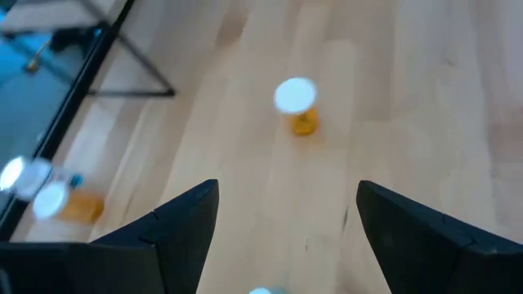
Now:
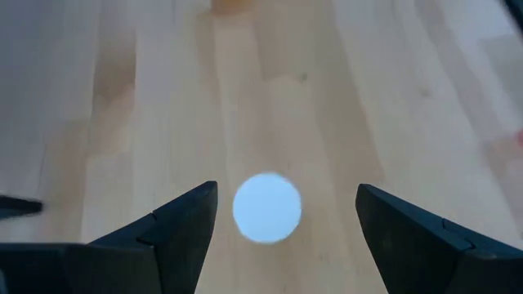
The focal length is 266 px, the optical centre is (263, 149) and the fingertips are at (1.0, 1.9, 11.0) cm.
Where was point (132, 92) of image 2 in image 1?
[238, 42]
